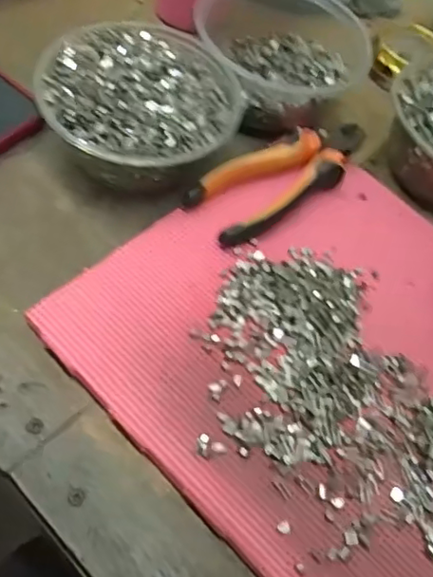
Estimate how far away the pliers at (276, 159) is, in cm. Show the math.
Edge pixels: (220, 231), (363, 138)
Real size across the line of sight ≈ 12.2 cm
Apparent size = √((363 − 220)² + (231 − 138)²) = 171 px
Focal length ≈ 600 px
Distance from the camera = focal length × real size / apparent size = 600 × 12.2 / 171 = 42.8 cm
